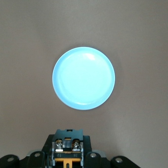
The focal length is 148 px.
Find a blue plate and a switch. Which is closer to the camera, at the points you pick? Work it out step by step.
Blue plate: pixel (84, 77), depth: about 45.2 cm
Switch: pixel (68, 147), depth: about 13.9 cm
Depths: 13.9 < 45.2
Answer: switch
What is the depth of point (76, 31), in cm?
43.9
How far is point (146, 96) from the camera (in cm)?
45.0
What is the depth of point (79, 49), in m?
0.433
